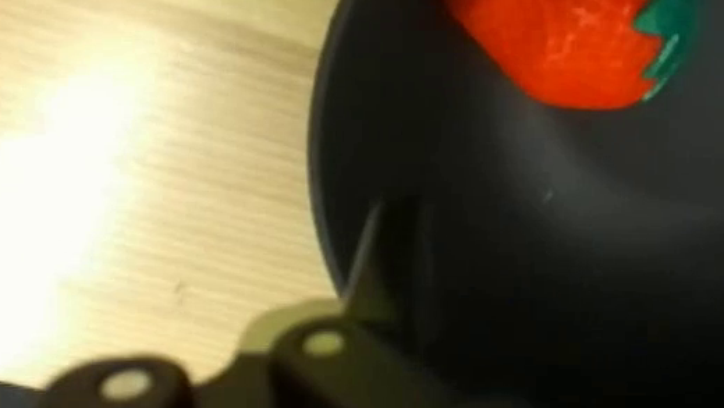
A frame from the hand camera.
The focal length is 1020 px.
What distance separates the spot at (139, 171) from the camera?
It's 10.3 inches away.
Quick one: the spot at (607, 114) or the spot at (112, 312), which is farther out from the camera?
The farther one is the spot at (112, 312).
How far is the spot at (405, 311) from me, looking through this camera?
It's 4.9 inches away.
